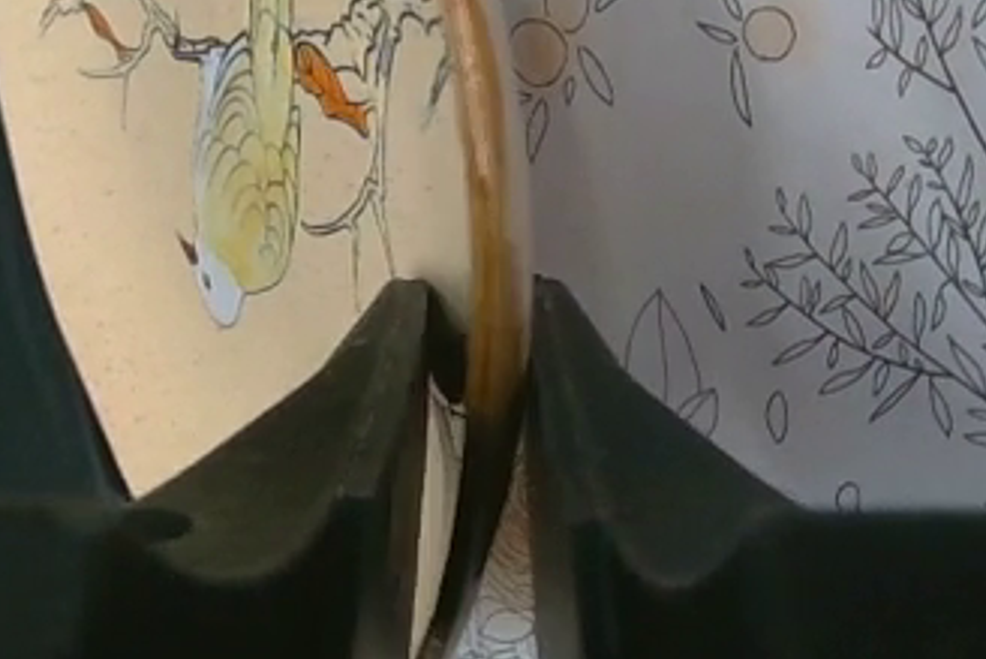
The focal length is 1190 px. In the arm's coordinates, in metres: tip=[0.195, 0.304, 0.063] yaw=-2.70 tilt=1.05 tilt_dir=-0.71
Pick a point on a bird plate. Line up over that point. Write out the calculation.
Bird plate: pixel (241, 28)
Going straight down, the gripper lands at: (658, 285)
Gap right in the picture ≈ -0.043 m
Gap up in the picture ≈ 0.038 m
Picture right, in the arm's axes = (cos(yaw), sin(yaw)) = (cos(-2.70), sin(-2.70)) = (-0.904, -0.427)
Picture up, in the arm's axes = (-sin(yaw), cos(yaw)) = (0.427, -0.904)
Move = gap right * picture right + gap up * picture up = -0.043 * (-0.904, -0.427) + 0.038 * (0.427, -0.904) = (0.055, -0.016) m
Goal = tip + move = (0.195, 0.304) + (0.055, -0.016) = (0.250, 0.288) m
Distance to move = sqrt(0.055^2 + (-0.016)^2) = 0.057 m
Already lined up (within 0.02 m)? 0.057 >= 0.02, so no
